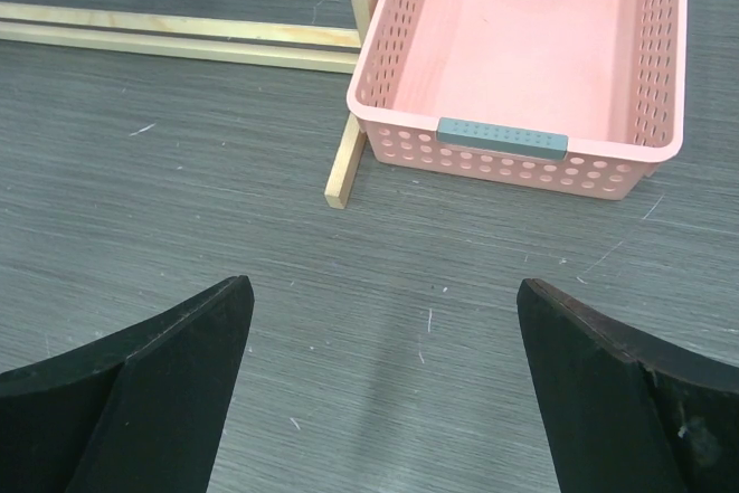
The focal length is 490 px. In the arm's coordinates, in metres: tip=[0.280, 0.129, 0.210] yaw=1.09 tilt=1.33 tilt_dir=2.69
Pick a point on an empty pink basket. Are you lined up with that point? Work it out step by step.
Empty pink basket: at (504, 169)
Spot straight below the gripper: (421, 385)
Error right in the image ≈ 0.068 m
Error up in the image ≈ 0.145 m
Image right, in the arm's axes = (cos(yaw), sin(yaw)) = (cos(1.09), sin(1.09)) = (0.462, 0.887)
Image up, in the arm's axes = (-sin(yaw), cos(yaw)) = (-0.887, 0.462)
Move = error right × image right + error up × image up = 0.068 × (0.462, 0.887) + 0.145 × (-0.887, 0.462) = (-0.097, 0.127) m
Target = tip + move = (0.280, 0.129) + (-0.097, 0.127) = (0.183, 0.256) m
Distance to move = √((-0.097)² + 0.127²) = 0.160 m
Lined up (within 0.02 m)? 0.160 ≥ 0.02, so no
